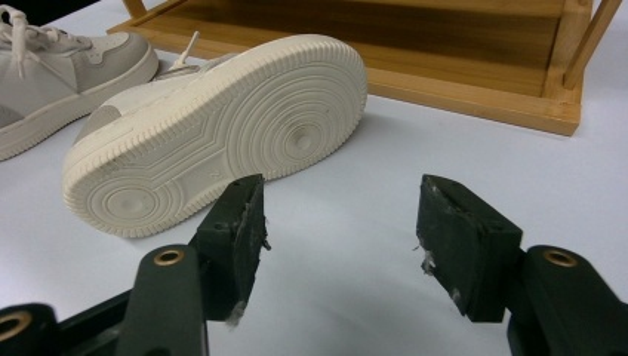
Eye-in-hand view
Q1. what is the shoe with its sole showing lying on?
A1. a white surface

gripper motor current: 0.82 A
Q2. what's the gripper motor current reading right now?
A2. 0.82 A

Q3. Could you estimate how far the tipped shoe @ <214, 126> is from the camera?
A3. 15.1 cm

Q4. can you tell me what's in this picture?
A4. a pair of pale sneakers, one tipped over to show its sole, sits on a white surface by a wooden rack, with two black gripper fingers in front.

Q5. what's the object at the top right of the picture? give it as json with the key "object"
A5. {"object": "wooden rack"}

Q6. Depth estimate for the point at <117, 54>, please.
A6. 26.9 cm

